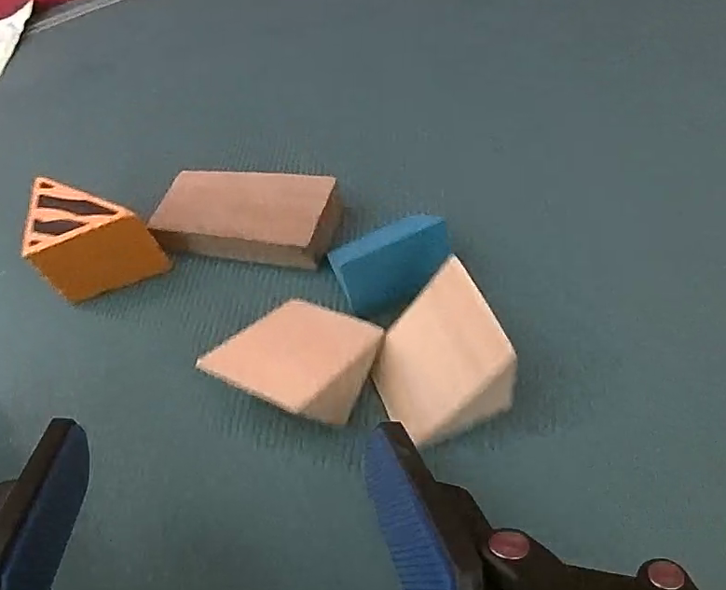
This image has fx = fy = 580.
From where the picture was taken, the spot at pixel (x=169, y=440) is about 5.8 inches away.
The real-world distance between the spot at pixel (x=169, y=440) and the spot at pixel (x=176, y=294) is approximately 2.0 inches.
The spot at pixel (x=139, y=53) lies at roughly 11.2 inches from the camera.
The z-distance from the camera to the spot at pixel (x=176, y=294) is 7.0 inches.
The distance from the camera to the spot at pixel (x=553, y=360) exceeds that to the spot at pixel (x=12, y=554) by 3.1 inches.
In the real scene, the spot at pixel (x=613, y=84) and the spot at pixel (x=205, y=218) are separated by 6.3 inches, point to point.
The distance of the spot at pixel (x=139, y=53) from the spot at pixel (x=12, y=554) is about 11.4 inches.
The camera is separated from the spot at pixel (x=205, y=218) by 6.9 inches.
